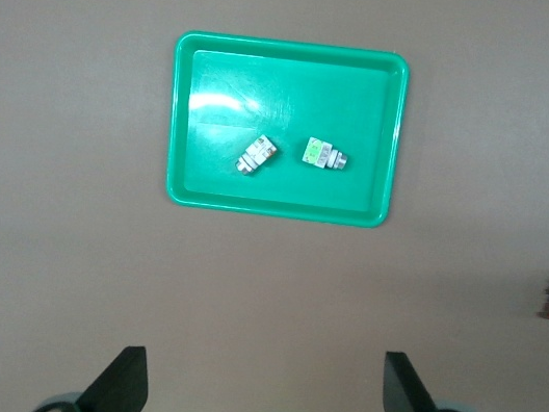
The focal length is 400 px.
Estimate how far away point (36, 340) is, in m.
0.683
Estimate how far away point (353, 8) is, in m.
0.581
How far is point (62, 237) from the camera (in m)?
0.650
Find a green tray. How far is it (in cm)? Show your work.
Pixel: (242, 87)
Opposite edges: (172, 116), (397, 141)
Span in pixels = sqrt((397 - 172)**2 + (141 - 116)**2) = 226 px
True span ~ 33.5 cm
Depth = focal length * true span / span in pixels = 400 * 33.5 / 226 = 59.3 cm
